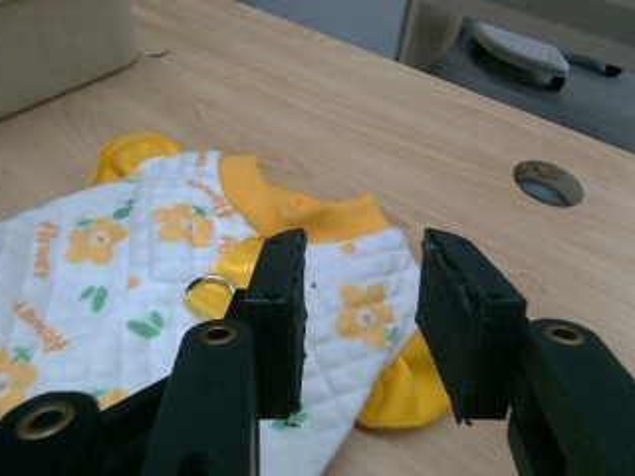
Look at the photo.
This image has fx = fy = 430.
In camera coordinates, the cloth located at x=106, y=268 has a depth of 205 millimeters.
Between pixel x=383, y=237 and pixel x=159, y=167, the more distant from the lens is pixel x=159, y=167.
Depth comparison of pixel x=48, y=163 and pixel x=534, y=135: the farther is pixel x=534, y=135.
